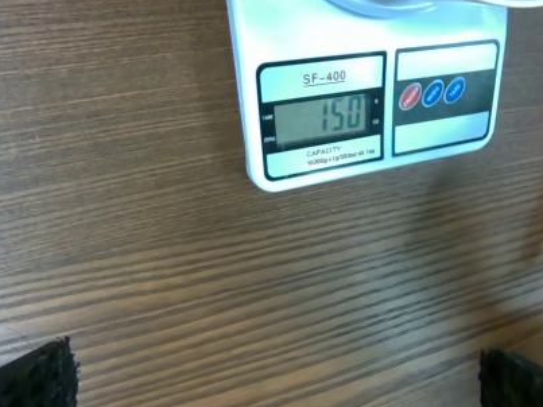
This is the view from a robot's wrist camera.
**Question:** Quick check: is the display narrow enough for fingers that open to 4 centimetres?
**Answer:** Yes

**Question:** To sit in the horizontal centre of the image, should the scale @ 367,65 move right or left?
**Answer:** Left

**Question:** For the display @ 329,117 to reach the location of the scale @ 367,65, what distances along the camera's left/right, up/down and forward/back are needed?
**Answer:** 1.8 centimetres right, 2.5 centimetres up, 0.3 centimetres back

